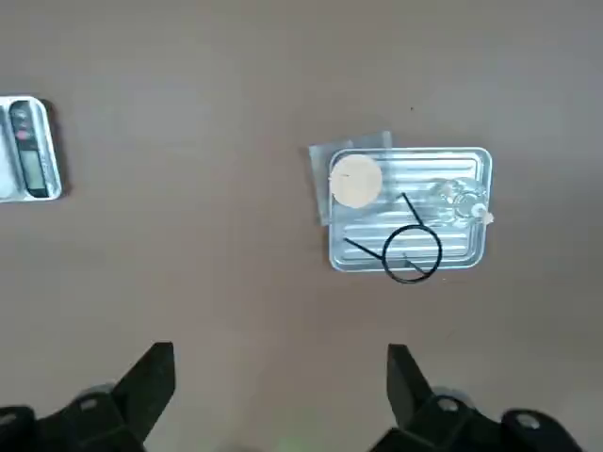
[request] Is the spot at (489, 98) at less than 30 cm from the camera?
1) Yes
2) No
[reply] 2)
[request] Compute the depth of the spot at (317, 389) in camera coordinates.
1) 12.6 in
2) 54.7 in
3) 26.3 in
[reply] 3)
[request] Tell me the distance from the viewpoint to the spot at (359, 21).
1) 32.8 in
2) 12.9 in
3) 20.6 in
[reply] 3)
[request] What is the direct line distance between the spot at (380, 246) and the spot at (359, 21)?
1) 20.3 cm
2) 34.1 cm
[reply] 2)
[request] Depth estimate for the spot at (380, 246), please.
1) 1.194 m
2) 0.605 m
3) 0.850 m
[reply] 2)
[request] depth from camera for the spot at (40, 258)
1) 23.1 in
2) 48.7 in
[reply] 1)
